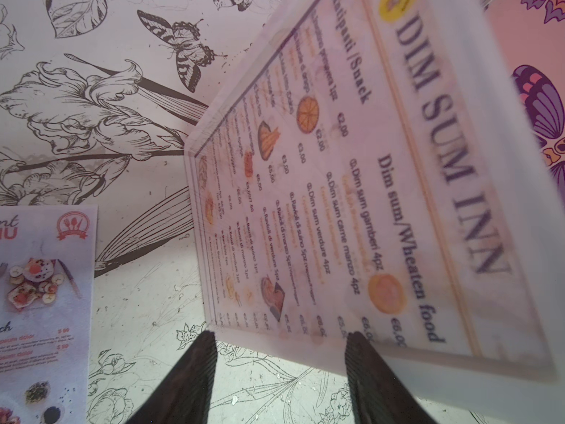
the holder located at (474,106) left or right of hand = Right
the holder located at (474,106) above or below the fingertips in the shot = Above
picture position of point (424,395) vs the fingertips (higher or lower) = Lower
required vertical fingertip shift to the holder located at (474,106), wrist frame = 0.081 m up
